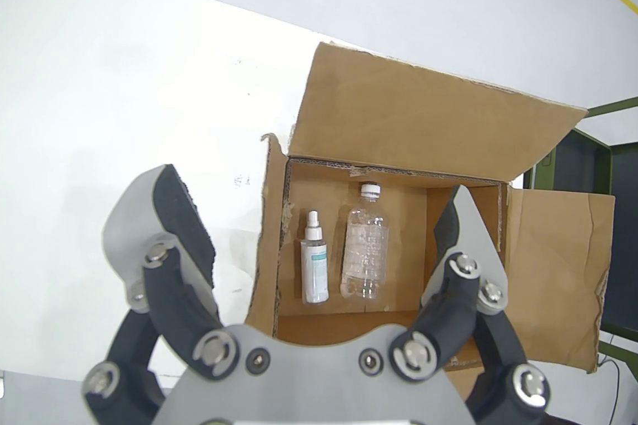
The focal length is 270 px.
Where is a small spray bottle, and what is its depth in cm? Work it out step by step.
Pixel: (315, 268)
Opposite edges: (312, 210), (315, 303)
Size in the image = sqrt((315 - 312)^2 + (303 - 210)^2) = 93 px
True size ≈ 13.6 cm
Depth = focal length * true size / size in the image = 270 * 13.6 / 93 = 39.5 cm
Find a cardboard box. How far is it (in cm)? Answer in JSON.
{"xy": [411, 129], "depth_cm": 25.5}
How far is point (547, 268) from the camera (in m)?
0.33
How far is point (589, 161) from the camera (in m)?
0.95
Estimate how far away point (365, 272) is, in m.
0.40
